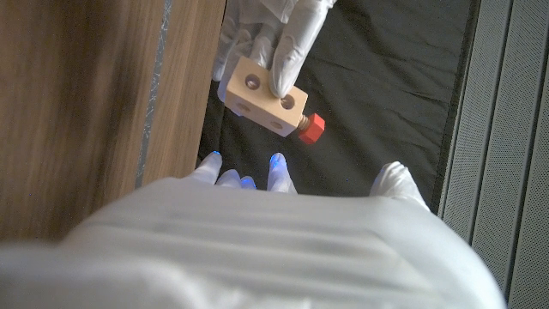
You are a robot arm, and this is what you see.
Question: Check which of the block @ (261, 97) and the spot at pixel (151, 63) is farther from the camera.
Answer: It's the spot at pixel (151, 63).

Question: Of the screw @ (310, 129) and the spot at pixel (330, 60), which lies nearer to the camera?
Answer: The nearer one is the screw @ (310, 129).

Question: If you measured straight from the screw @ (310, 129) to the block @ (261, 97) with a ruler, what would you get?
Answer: Looks like 0.050 meters.

